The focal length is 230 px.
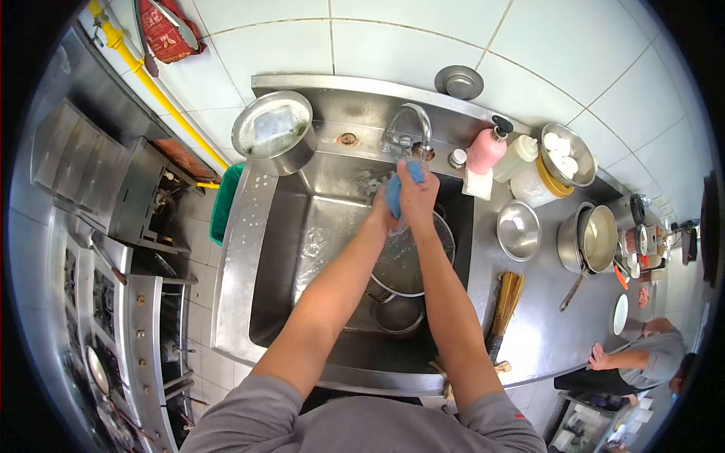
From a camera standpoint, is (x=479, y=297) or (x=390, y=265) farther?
(x=390, y=265)

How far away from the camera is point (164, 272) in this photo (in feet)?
3.375

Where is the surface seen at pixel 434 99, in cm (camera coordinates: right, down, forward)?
(15.6, -29.0, 44.8)

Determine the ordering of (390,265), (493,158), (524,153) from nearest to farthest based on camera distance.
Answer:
1. (524,153)
2. (493,158)
3. (390,265)

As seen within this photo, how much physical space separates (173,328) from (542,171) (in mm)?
1993

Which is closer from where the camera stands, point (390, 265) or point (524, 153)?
point (524, 153)

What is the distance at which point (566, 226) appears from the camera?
0.530m

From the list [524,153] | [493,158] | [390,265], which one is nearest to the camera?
[524,153]

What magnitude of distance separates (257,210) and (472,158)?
55.9cm

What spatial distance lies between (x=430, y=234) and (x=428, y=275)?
69 mm

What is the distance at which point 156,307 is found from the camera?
76.4 cm

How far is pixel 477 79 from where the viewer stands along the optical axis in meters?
0.377

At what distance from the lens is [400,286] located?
61.9 cm

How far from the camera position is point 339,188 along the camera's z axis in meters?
0.877

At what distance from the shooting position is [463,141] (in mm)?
569

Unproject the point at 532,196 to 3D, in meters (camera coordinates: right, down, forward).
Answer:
(0.447, -0.085, 0.499)

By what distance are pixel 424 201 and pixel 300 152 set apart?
1.039 ft

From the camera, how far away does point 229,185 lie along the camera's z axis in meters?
0.932

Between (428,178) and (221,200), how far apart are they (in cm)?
93.3

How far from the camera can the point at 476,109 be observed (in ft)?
1.465

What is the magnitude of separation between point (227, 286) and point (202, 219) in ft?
3.979

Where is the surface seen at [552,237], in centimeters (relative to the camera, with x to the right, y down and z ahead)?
(58.6, 2.8, 55.3)
